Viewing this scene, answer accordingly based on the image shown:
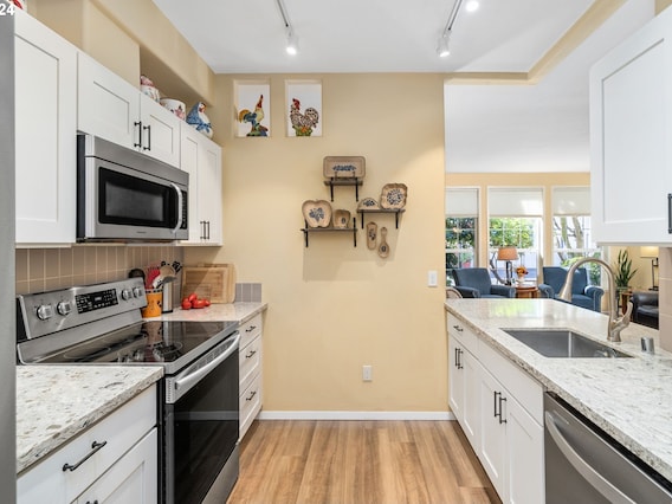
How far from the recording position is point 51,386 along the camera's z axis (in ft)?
3.86

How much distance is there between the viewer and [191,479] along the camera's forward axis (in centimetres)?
157

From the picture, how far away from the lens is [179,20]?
226cm

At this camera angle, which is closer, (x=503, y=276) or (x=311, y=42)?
(x=311, y=42)

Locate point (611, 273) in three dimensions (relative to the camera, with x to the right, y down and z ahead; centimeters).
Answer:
(131, 10, 175)

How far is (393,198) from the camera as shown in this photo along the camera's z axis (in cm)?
285

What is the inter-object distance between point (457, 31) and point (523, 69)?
89 cm

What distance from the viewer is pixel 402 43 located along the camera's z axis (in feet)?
8.19

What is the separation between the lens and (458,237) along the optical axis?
7627 mm

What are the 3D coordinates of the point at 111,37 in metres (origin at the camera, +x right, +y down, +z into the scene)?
(-1.07, -1.03, 1.79)

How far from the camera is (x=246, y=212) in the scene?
2988 mm

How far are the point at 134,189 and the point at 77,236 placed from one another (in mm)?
350

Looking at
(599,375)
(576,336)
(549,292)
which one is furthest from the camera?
(549,292)

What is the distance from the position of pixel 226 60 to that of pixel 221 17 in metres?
0.56

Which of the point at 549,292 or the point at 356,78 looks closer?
the point at 356,78

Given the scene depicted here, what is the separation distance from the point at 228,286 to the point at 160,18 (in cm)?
180

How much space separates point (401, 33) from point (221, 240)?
1958 mm

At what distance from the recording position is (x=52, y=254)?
172 centimetres

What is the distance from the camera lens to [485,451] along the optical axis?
1.99 m

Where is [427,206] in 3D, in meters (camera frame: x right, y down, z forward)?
(0.72, -0.36, 2.93)

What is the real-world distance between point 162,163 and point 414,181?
5.94 ft

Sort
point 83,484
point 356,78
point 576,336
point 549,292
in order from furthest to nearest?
point 549,292
point 356,78
point 576,336
point 83,484

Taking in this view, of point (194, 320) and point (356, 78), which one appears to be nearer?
point (194, 320)
